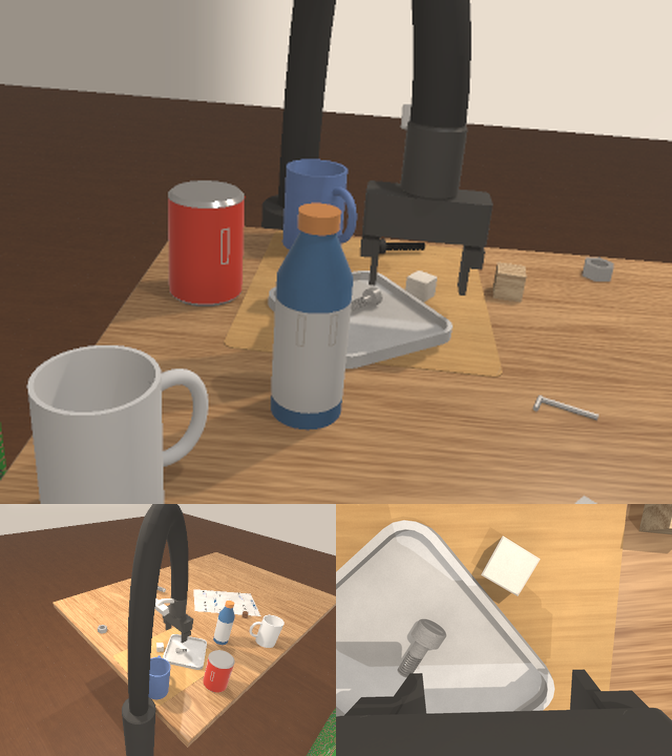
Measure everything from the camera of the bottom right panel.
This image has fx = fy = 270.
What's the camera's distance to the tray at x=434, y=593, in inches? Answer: 6.7 in.
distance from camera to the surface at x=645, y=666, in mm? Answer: 195 mm.
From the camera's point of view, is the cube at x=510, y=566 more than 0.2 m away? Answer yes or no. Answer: No.
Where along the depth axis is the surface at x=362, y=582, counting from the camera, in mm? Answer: 167 mm.
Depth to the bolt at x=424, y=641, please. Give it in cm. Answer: 16.0 cm.
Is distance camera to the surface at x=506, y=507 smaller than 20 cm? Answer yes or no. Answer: Yes.
